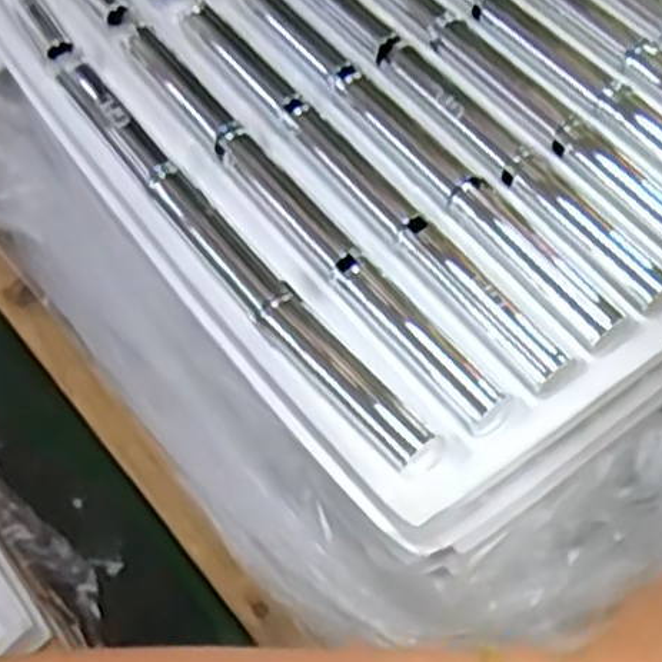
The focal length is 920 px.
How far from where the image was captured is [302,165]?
16.66 inches

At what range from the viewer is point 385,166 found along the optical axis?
0.416 m

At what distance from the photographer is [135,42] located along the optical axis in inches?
18.96

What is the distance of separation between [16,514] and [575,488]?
0.492 meters

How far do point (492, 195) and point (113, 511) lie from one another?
588 mm

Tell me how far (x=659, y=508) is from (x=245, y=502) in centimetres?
19.1

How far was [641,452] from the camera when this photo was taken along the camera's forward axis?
0.376 meters

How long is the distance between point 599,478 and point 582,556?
3.6 cm

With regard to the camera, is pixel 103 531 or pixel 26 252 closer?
pixel 26 252

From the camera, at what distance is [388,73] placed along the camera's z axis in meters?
0.443

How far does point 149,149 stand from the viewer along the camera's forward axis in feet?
1.435

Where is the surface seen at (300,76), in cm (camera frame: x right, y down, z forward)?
(-1.2, -12.0, 44.5)

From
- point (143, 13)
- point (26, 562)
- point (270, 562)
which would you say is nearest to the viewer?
point (270, 562)

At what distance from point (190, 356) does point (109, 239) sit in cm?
10.8

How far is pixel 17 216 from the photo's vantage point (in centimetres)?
59.2

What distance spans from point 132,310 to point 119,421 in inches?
2.46

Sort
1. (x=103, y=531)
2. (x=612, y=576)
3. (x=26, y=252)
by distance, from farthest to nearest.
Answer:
(x=103, y=531)
(x=26, y=252)
(x=612, y=576)

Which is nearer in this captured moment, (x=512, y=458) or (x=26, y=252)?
(x=512, y=458)

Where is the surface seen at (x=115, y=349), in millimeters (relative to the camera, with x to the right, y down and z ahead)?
(-113, 11, 516)

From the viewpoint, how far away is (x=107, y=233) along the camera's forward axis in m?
0.555

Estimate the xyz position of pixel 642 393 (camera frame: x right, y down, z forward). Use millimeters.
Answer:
(131, 27, 370)

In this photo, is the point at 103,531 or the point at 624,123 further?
the point at 103,531

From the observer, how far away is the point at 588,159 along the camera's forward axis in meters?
0.408
